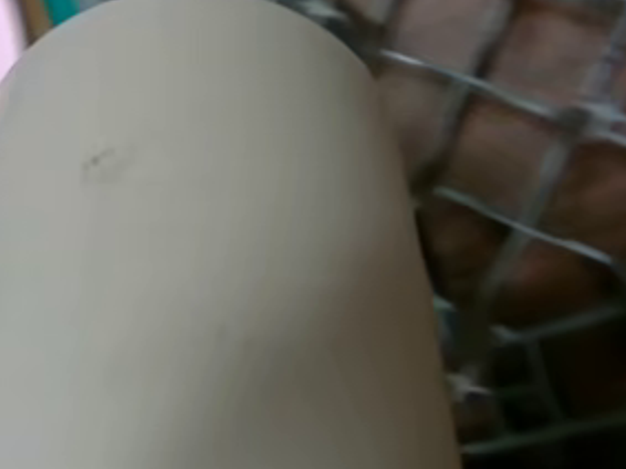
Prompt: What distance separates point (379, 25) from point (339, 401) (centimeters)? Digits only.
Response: 22.6

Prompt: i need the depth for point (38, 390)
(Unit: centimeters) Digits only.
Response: 6.3

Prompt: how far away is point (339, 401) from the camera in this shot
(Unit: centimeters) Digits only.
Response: 6.9

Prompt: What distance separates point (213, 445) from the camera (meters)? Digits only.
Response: 0.061

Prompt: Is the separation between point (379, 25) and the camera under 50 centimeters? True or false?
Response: true

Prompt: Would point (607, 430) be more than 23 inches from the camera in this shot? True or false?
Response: false

